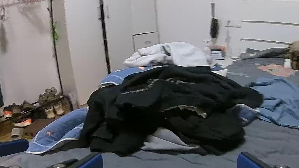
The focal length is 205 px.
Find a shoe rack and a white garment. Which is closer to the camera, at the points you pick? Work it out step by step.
Shoe rack: pixel (29, 110), depth ≈ 165.9 cm
White garment: pixel (172, 55), depth ≈ 114.8 cm
Depths: 114.8 < 165.9
Closer: white garment
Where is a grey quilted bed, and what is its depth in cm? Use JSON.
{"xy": [296, 154], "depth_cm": 43.9}
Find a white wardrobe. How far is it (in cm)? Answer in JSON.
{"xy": [100, 11], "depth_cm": 183.1}
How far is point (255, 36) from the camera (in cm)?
161.7
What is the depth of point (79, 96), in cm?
189.3
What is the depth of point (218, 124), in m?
0.50
